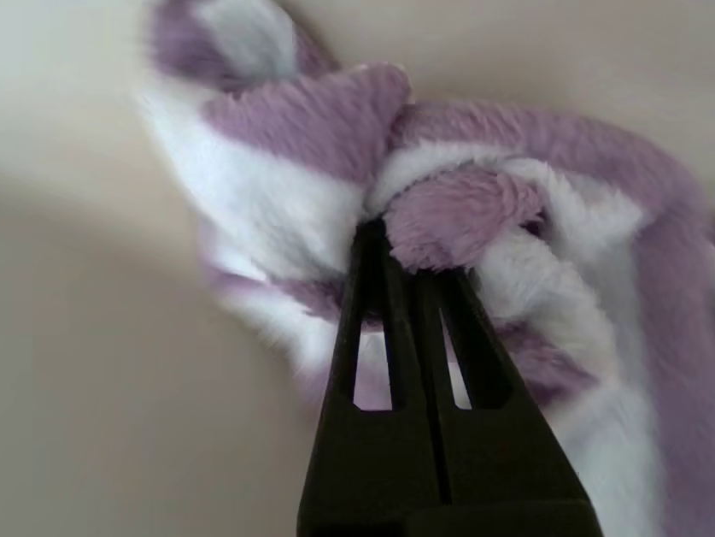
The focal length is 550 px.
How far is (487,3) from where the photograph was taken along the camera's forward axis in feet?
0.605

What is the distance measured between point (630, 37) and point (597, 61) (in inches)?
0.47

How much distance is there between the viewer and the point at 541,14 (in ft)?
0.593

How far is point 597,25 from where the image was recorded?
6.96 inches

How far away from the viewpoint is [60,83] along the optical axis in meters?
0.213

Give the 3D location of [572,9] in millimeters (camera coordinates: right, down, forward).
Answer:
(71, -85, 178)

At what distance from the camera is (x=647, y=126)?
0.178 metres

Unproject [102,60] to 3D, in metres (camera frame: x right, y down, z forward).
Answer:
(-0.098, -0.080, 0.211)

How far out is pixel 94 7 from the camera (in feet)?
0.677

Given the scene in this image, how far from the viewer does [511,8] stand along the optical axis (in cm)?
18.3

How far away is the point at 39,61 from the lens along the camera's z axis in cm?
21.2
